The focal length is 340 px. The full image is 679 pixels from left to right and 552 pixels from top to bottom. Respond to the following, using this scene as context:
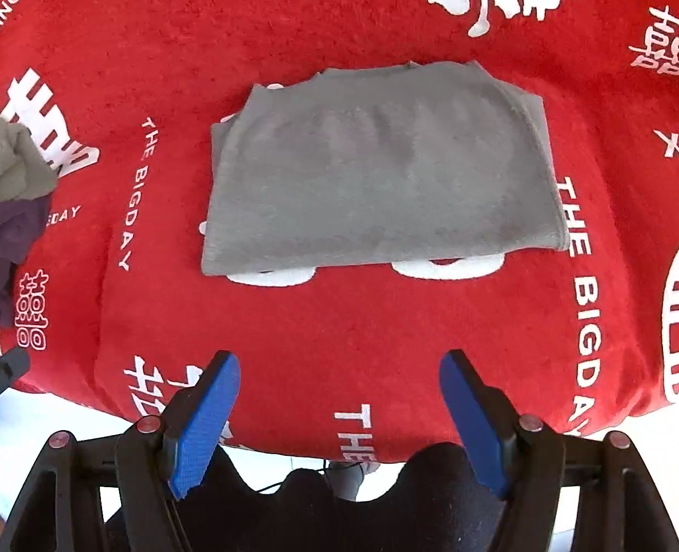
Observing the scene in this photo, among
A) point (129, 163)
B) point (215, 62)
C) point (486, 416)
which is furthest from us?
point (129, 163)

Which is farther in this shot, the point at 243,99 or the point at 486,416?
the point at 243,99

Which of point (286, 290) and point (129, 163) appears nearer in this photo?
point (286, 290)

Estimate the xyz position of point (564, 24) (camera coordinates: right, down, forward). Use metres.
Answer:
(0.296, -0.325, 0.269)

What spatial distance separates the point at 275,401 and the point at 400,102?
0.399m

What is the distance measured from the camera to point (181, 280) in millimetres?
414

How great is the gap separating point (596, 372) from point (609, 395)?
4.6 centimetres

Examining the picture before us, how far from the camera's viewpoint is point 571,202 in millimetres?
325

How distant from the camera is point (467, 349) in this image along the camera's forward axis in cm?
32.3

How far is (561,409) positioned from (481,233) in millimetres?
224

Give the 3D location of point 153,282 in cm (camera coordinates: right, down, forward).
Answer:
(-26.5, 1.1, 42.8)

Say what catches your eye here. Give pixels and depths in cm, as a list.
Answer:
- folded grey cloth (380, 169): 36.9 cm

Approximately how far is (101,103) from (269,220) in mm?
403

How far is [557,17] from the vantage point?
0.263 m

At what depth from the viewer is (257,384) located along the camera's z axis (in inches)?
14.49

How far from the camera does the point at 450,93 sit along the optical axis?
1.230ft

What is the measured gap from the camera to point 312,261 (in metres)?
0.367

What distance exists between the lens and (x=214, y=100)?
44.8 cm
